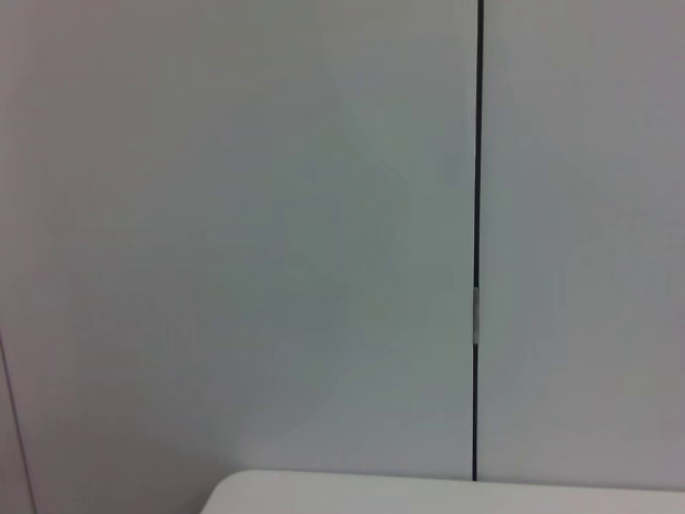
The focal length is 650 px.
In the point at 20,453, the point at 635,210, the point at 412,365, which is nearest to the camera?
the point at 635,210

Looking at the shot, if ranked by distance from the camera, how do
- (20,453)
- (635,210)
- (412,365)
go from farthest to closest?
(20,453) > (412,365) > (635,210)

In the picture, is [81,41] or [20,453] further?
[20,453]

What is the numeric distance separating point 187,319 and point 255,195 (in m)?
0.121

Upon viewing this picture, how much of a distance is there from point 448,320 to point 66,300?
1.026ft

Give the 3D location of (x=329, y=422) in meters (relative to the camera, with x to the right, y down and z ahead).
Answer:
(-0.005, 0.135, 0.542)

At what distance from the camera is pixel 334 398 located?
1.754 ft

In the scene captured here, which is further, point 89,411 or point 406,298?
point 89,411

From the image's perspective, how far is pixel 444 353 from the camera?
0.508 meters

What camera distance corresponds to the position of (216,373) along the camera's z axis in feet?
1.785

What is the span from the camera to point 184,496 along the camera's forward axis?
585mm

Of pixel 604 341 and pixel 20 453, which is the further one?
pixel 20 453

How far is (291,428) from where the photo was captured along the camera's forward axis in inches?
21.63

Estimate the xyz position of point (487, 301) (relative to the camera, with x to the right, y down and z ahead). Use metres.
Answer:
(0.115, 0.032, 0.494)

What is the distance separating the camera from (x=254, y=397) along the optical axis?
0.546 meters

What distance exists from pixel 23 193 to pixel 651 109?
0.468 meters

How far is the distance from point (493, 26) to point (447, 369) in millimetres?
254

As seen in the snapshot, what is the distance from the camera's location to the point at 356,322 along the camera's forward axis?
1.681 feet

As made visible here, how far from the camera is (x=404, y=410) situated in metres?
0.528

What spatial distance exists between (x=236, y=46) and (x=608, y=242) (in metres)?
0.299

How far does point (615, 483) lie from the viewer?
1.703 ft

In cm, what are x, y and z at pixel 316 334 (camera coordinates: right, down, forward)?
(-1.5, 6.0, 52.0)

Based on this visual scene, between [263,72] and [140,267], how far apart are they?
0.606 feet
